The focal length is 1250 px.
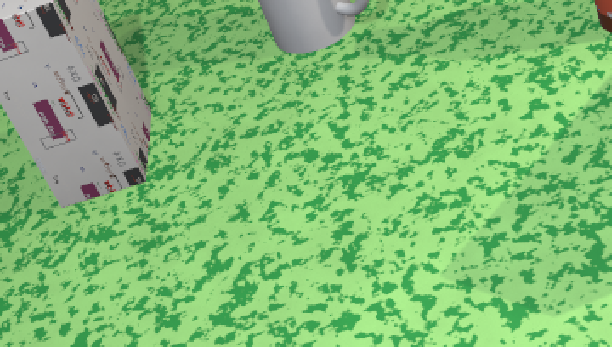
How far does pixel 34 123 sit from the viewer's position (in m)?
0.91

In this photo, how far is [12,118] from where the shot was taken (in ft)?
2.96

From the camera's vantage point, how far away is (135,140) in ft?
3.11

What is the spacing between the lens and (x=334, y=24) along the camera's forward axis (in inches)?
39.43

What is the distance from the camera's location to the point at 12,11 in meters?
0.86
